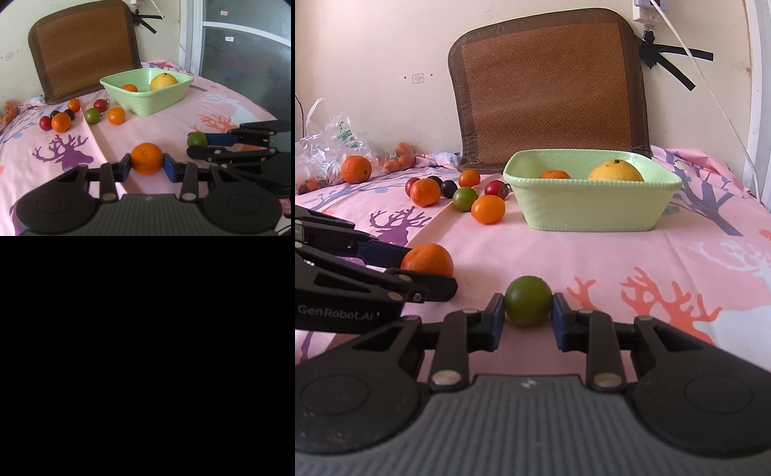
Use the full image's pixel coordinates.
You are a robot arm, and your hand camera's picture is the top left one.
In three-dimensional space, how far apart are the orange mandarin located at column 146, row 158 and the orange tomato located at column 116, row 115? I get 11.3 centimeters.
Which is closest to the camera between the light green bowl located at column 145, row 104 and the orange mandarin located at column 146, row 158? The orange mandarin is in front.
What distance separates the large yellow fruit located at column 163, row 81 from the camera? I'd estimate 26.7 centimeters.
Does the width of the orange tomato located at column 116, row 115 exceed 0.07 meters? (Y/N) N.
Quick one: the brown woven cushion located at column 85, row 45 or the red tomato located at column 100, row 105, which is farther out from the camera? Probably the brown woven cushion.
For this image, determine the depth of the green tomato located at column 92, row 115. Looks like 22.6 centimeters.
